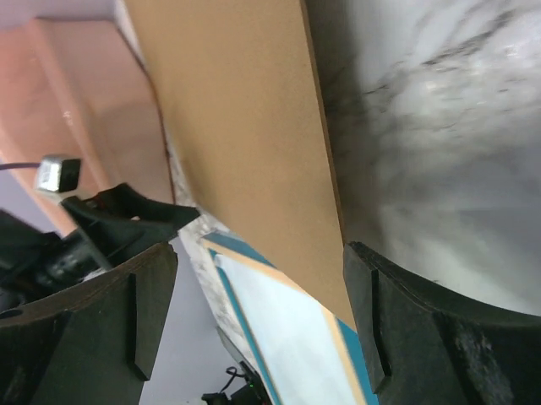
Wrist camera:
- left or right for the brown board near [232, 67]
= left
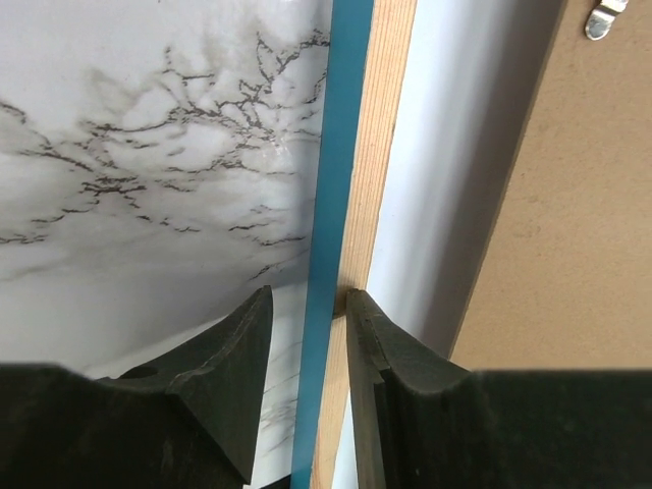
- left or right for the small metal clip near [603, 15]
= right
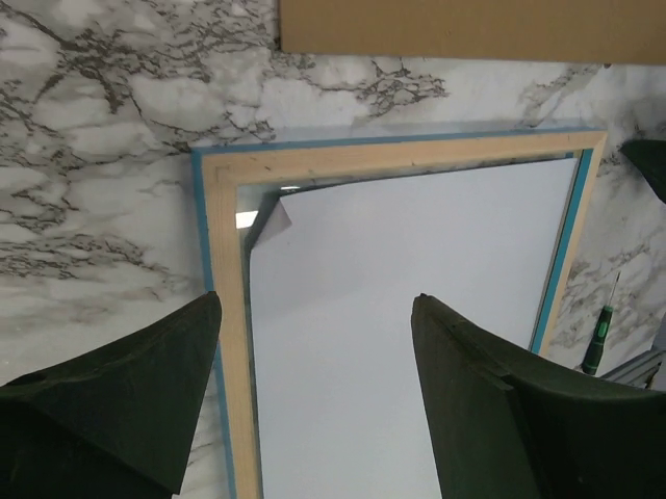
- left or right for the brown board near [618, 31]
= right
